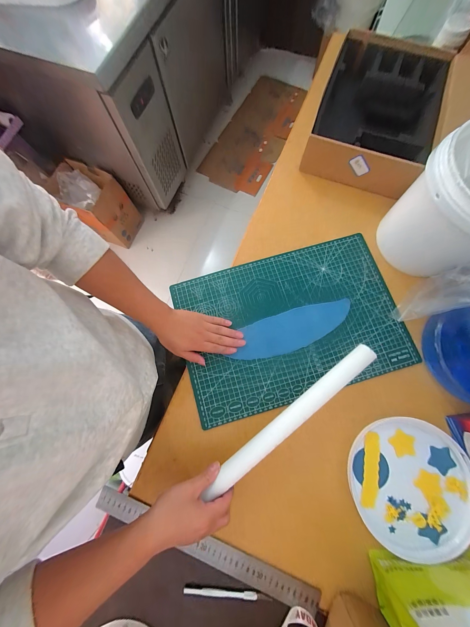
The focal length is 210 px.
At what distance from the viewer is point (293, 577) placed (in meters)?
0.347

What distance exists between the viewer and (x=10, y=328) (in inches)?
7.04

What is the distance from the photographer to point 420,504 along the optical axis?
36.4 centimetres

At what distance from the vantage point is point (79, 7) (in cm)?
66.7

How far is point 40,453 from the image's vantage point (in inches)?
6.63

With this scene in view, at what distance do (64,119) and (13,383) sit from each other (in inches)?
44.81

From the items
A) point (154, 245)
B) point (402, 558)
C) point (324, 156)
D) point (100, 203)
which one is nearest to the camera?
point (402, 558)

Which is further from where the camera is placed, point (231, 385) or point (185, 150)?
point (185, 150)

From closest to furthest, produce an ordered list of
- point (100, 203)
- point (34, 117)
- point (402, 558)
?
point (402, 558) → point (34, 117) → point (100, 203)

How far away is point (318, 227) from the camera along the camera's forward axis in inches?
18.98

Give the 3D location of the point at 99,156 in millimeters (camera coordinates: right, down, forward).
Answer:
(-603, -697, 951)

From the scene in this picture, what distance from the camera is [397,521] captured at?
35.9cm

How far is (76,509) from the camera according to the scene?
25.1cm

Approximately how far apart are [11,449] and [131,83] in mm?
1095

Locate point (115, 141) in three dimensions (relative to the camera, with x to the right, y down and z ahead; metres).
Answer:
(-0.464, -0.668, 0.830)

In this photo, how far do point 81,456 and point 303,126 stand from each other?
75.4cm

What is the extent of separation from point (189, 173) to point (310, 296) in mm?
1334

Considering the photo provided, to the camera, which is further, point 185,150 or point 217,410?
point 185,150

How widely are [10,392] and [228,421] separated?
12.55 inches

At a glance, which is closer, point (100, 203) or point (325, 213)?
point (325, 213)

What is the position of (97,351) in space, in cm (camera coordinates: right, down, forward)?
(-15.0, 4.2, 23.4)

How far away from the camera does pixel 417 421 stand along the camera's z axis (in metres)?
0.380

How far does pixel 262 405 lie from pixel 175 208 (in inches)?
55.02
